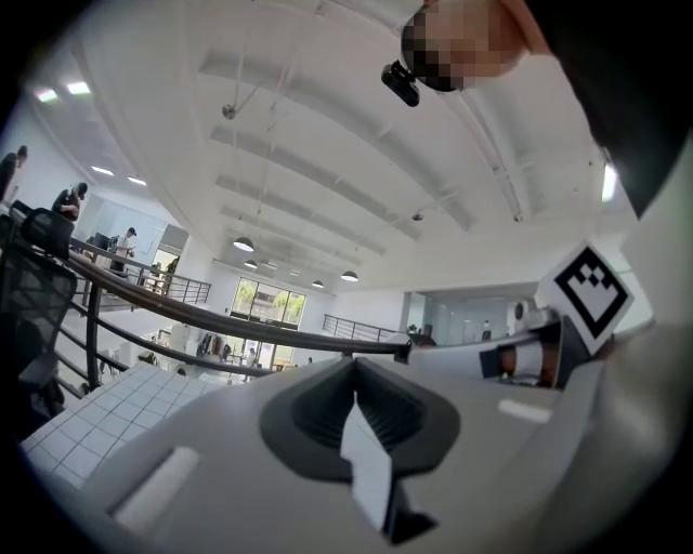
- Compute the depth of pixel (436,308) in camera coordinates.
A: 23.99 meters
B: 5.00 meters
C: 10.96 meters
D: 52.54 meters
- B
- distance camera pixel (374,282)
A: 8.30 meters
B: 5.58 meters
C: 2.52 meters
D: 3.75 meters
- B
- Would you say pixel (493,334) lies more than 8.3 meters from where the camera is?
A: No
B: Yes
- A
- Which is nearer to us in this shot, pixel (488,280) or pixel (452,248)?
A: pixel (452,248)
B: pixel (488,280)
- B
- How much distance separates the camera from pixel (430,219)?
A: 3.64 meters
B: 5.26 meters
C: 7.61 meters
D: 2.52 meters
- A
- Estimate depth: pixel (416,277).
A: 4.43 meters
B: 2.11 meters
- A
